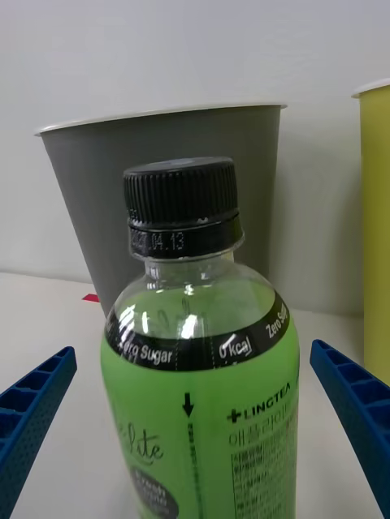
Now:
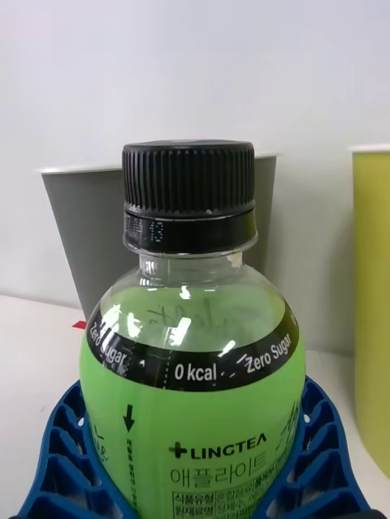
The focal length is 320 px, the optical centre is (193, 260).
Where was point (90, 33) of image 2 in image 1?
out of view
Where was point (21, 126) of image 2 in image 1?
[19, 97]
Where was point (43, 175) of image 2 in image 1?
[41, 133]
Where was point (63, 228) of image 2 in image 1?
[65, 188]
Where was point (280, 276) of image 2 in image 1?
[287, 239]
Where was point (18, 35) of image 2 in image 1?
out of view
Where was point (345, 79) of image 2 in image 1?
[353, 21]
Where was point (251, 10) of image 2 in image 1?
out of view
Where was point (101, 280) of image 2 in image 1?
[105, 239]
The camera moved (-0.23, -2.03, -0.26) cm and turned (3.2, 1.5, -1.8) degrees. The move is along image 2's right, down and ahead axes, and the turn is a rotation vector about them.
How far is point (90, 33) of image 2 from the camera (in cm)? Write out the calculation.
Match in image 1: out of view, so can't triangulate
Depth ≈ 36.7 cm
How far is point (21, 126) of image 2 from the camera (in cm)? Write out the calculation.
Match in image 1: (19, 97)
Lens distortion: small
Corrected for the turn = (19, 97) rotated by (-3.2, -1.5, 1.8) degrees = (18, 111)
Shift in y = 111 − 126 = -15 px
Pixels from centre = 111 − 260 = -149 px
Depth = (focal length × move down − pixels from centre × move ahead) ÷ shift = (320 × (-2.03) − (-149) × (-0.26)) ÷ (-15) = (-649.6 − 38.74) ÷ (-15) = -688.34 ÷ (-15) = 45.9 cm
